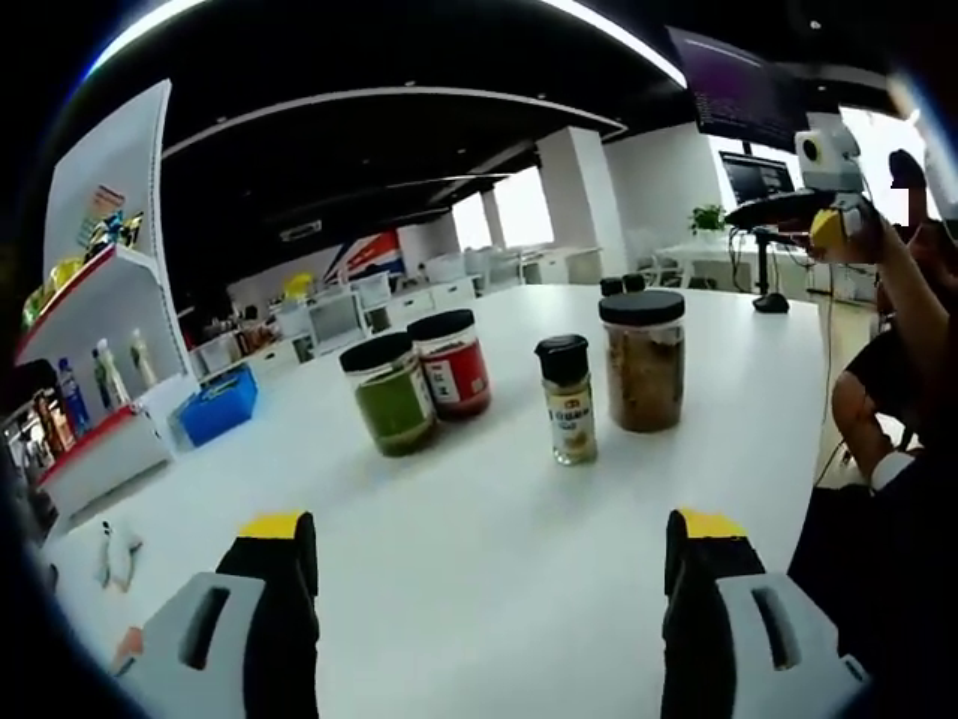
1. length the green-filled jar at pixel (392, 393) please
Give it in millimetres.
Around 126 millimetres.
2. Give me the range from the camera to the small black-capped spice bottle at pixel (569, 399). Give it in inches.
Around 9.5 inches.
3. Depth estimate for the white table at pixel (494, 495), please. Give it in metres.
Around 0.254 metres.
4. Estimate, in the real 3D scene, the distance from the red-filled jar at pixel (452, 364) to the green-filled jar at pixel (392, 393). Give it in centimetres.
Around 7.9 centimetres.
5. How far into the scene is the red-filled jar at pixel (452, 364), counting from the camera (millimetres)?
Around 361 millimetres.
